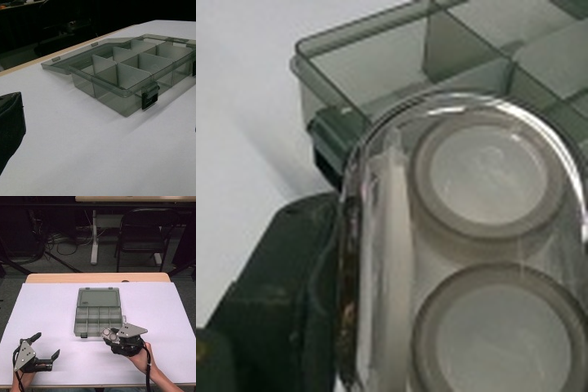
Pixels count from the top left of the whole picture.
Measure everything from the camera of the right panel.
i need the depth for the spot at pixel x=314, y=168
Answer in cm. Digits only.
25.1

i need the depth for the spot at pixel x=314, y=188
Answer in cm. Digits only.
24.4

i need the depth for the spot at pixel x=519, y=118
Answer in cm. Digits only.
9.1

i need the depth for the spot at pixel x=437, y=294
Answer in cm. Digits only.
7.9

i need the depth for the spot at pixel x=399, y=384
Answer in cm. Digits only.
7.4

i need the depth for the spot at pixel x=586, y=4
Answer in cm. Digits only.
27.3

